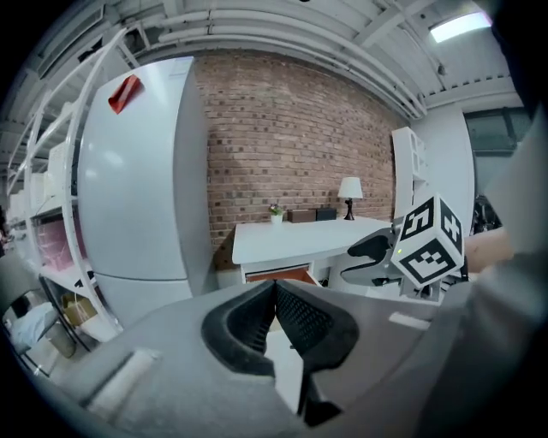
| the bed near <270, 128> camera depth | No bed in this image. |
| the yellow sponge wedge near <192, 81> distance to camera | Not found. |
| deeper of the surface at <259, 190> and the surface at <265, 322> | The surface at <259, 190>. |
